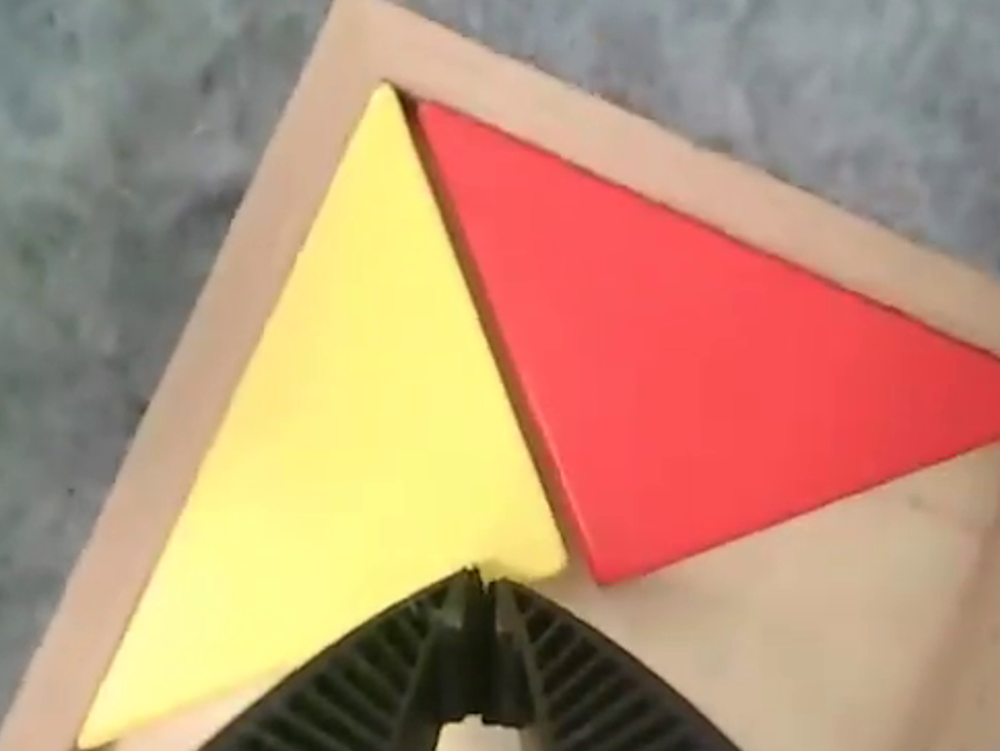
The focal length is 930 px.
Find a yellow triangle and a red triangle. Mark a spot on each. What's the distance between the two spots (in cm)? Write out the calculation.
Yellow triangle: at (332, 452), depth: about 12.2 cm
Red triangle: at (695, 376), depth: about 12.2 cm
Offset in the image plane: about 4.9 cm
Depth offset = 12.2 - 12.2 = 0.0 cm
Distance = sqrt(offset in the image plane^2 + depth offset^2) = sqrt(4.9^2 + 0.0^2) = 4.9 cm
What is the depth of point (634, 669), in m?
0.104
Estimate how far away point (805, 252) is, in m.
0.123
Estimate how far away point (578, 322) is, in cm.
12.2
